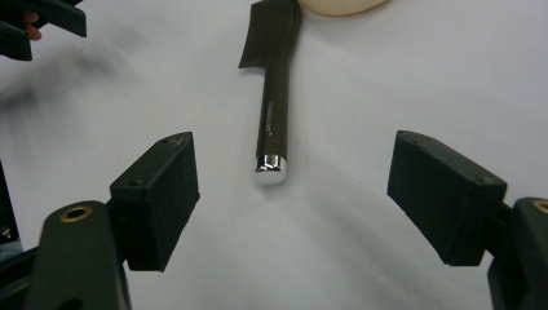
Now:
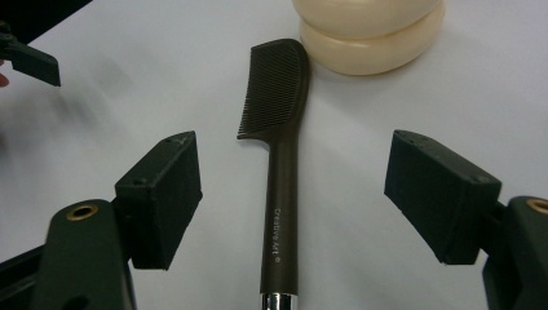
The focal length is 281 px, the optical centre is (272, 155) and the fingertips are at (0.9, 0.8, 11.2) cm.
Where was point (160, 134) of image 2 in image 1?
[171, 76]
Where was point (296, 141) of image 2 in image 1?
[288, 64]
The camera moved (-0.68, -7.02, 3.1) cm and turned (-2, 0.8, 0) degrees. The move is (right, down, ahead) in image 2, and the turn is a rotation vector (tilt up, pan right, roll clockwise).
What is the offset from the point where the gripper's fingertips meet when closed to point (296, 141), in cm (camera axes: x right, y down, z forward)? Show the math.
Match in image 1: (288, 64)
Lens distortion: small
With the camera's turn undone = (288, 64) rotated by (2, -0.8, 0) degrees = (284, 53)
Parallax in y = 53 - 141 = -88 px
Pixels from centre = 53 - 155 = -102 px
Depth = (focal length * move down - pixels from centre * move ahead) / parallax = (281 * (-7.02) - (-102) * 3.1) / (-88) = (-1972.62 - (-316.2)) / (-88) = -1656.42 / (-88) = 18.8 cm
Right of the camera = (x - centre x) * depth / focal length = (296 - 272) * 18.8 / 281 = 1.6 cm
Down from the camera = (y - centre y) * depth / focal length = (141 - 155) * 18.8 / 281 = -0.9 cm
Offset = (right, down, depth) - fingertips = (1.6, -0.9, 18.8) - (0.9, 0.8, 11.2) = (0.7, -1.7, 7.6) cm
Between the fingers? no
